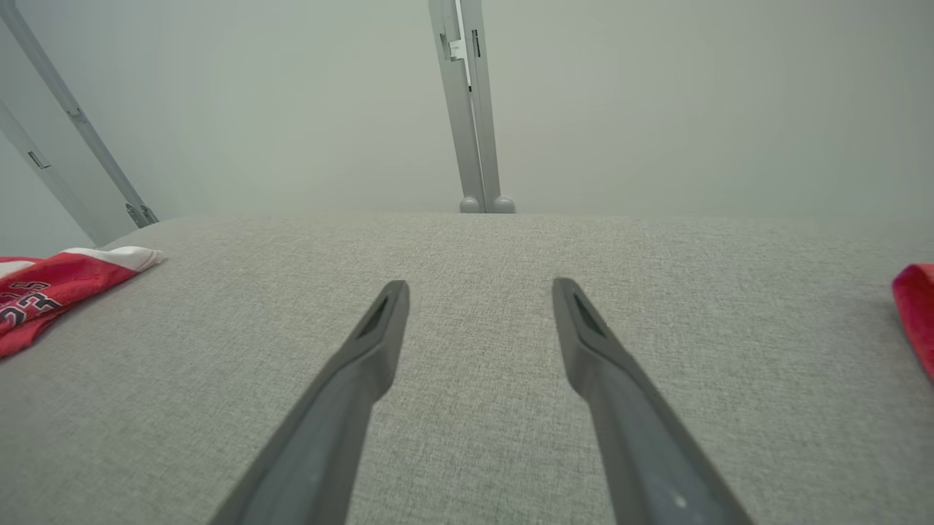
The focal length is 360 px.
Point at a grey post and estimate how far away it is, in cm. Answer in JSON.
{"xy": [471, 109], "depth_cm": 58.7}
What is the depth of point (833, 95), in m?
0.43
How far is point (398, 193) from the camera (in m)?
0.73
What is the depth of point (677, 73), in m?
0.47
